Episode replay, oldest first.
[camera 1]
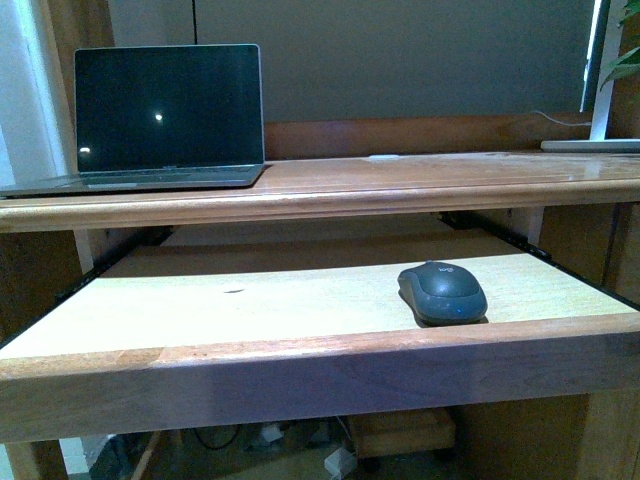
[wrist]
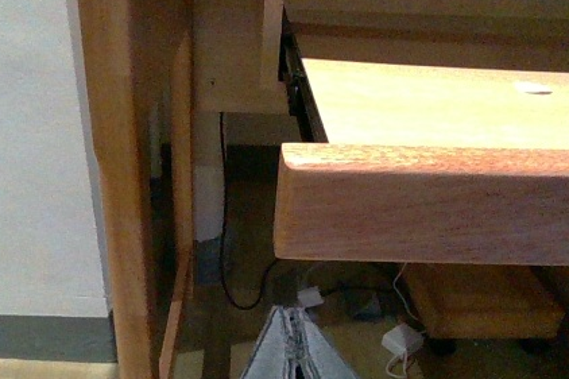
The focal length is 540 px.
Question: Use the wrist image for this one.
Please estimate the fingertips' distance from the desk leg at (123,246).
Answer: 0.419 m

